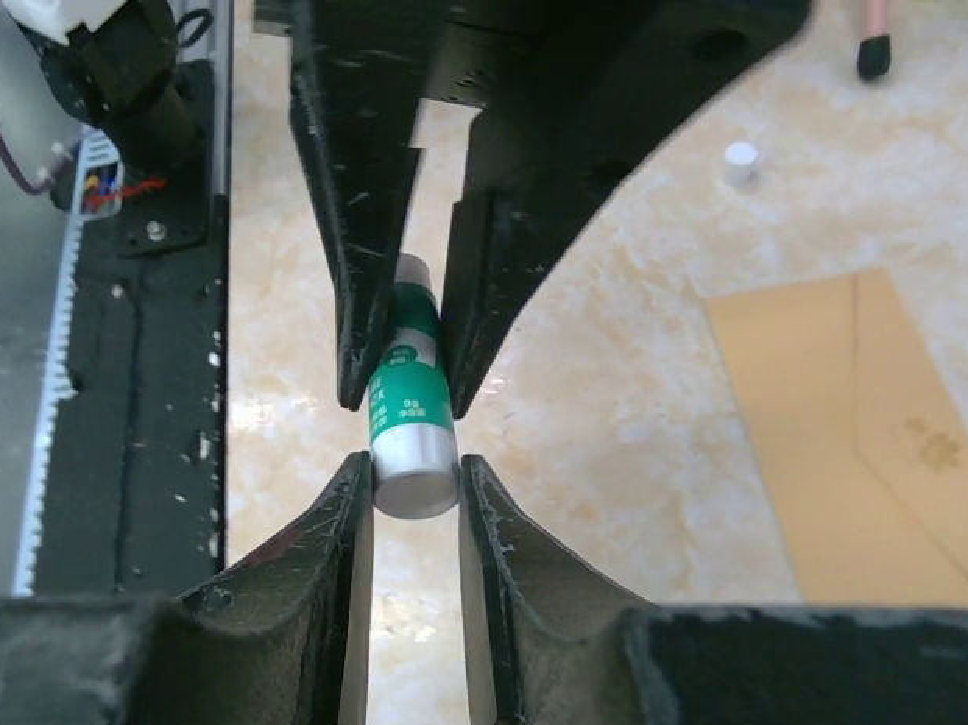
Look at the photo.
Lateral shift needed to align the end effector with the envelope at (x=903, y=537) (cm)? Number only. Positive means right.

24.3

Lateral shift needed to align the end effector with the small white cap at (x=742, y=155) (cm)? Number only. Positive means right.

20.3

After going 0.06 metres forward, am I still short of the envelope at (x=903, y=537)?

Yes.

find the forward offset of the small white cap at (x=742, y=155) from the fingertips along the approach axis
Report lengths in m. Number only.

0.313

